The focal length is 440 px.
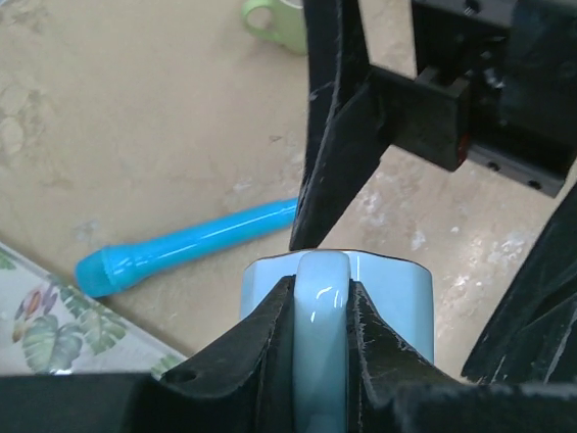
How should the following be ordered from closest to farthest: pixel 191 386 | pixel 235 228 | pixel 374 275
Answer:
pixel 191 386, pixel 374 275, pixel 235 228

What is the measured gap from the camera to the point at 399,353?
83 mm

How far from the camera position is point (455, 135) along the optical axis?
17.3 cm

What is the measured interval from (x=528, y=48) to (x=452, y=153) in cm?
6.4

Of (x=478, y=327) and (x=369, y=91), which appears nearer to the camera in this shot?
(x=369, y=91)

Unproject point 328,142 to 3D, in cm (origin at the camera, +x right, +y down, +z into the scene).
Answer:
(1.7, -3.1, 18.1)

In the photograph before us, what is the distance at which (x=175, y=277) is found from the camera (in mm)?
489

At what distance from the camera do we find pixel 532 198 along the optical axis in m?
0.510

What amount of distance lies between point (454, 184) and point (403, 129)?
354 mm

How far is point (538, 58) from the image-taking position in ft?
0.409

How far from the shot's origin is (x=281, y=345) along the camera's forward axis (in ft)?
0.300

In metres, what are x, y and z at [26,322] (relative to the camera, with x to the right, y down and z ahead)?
(-0.260, 0.106, 0.473)

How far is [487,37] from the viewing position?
0.461 ft

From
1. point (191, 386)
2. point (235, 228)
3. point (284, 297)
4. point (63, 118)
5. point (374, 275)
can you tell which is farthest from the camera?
point (63, 118)

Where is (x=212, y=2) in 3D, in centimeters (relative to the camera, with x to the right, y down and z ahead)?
(-9.3, -26.7, 56.1)

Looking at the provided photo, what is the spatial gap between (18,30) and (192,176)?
0.879ft

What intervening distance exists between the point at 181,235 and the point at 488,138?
0.350 m

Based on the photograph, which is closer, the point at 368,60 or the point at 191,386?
the point at 191,386

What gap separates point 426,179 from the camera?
515 mm

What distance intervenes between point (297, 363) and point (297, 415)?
13mm

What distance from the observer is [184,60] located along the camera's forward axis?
1.784ft

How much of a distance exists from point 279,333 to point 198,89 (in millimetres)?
481

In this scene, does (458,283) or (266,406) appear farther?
(458,283)
